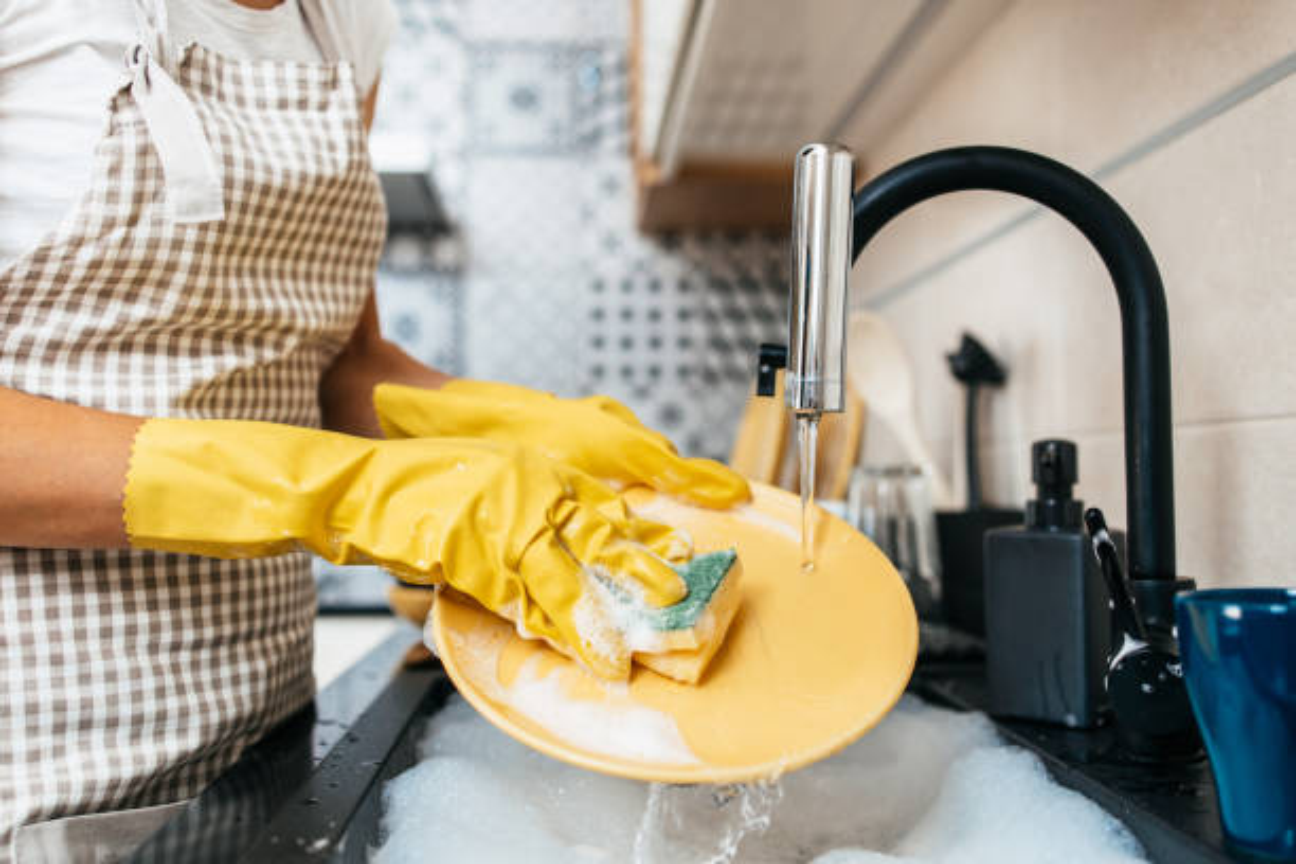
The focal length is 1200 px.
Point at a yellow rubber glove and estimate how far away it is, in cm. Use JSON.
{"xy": [409, 517], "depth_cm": 61.8}
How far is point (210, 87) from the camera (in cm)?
73.6
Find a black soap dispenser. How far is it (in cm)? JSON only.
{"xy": [1047, 604], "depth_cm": 67.6}
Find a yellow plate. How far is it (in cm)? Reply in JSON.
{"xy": [748, 685], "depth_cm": 59.9}
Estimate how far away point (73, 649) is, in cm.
64.4
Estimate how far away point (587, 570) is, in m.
0.615
